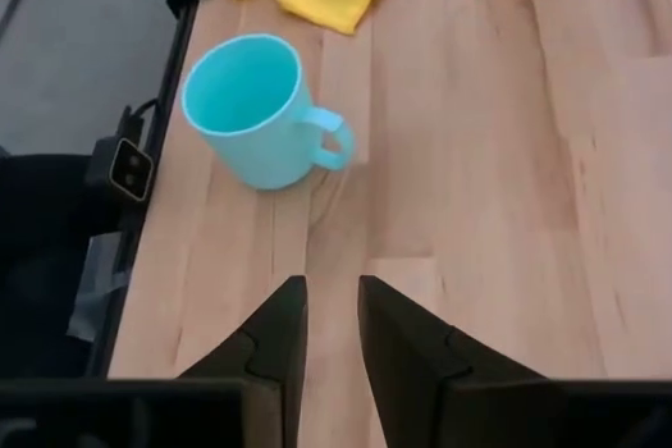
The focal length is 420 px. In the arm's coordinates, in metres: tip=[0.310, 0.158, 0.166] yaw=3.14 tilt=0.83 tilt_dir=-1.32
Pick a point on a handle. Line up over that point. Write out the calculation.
Handle: at (320, 117)
Spot straight below the gripper: (388, 363)
Gap right in the picture: about -0.025 m
Gap up in the picture: about 0.141 m
Picture right, in the arm's axes = (cos(yaw), sin(yaw)) = (cos(3.14), sin(3.14)) = (-1.000, 0.002)
Picture up, in the arm's axes = (-sin(yaw), cos(yaw)) = (-0.002, -1.000)
Move = gap right * picture right + gap up * picture up = -0.025 * (-1.000, 0.002) + 0.141 * (-0.002, -1.000) = (0.025, -0.141) m
Goal = tip + move = (0.310, 0.158) + (0.025, -0.141) = (0.335, 0.017) m
Length of the move = sqrt(0.025^2 + (-0.141)^2) = 0.143 m
Lined up before the move (within 0.02 m)? 0.143 >= 0.02, so no
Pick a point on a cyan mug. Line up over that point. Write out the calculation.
Cyan mug: at (248, 109)
Spot straight below the gripper: (388, 363)
Gap right in the picture: about -0.089 m
Gap up in the picture: about 0.190 m
Picture right, in the arm's axes = (cos(yaw), sin(yaw)) = (cos(3.14), sin(3.14)) = (-1.000, 0.002)
Picture up, in the arm's axes = (-sin(yaw), cos(yaw)) = (-0.002, -1.000)
Move = gap right * picture right + gap up * picture up = -0.089 * (-1.000, 0.002) + 0.190 * (-0.002, -1.000) = (0.089, -0.190) m
Goal = tip + move = (0.310, 0.158) + (0.089, -0.190) = (0.399, -0.032) m
Length of the move = sqrt(0.089^2 + (-0.190)^2) = 0.210 m
Lined up before the move (within 0.02 m)? 0.210 >= 0.02, so no
